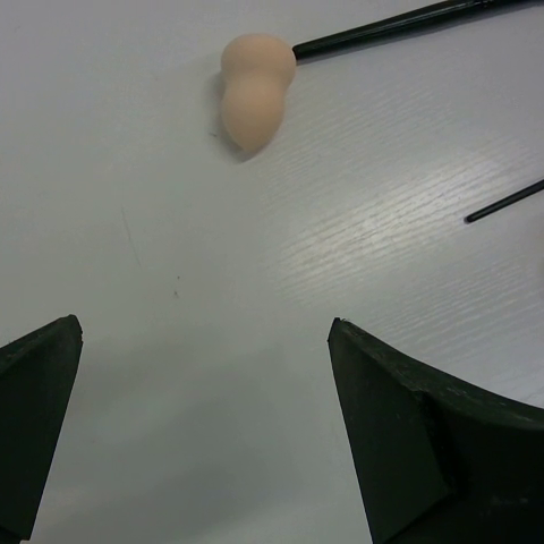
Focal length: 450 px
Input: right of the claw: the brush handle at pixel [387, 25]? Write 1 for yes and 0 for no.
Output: 1
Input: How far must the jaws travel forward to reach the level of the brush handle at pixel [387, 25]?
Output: 181 mm
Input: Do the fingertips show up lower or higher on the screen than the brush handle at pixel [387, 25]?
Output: lower
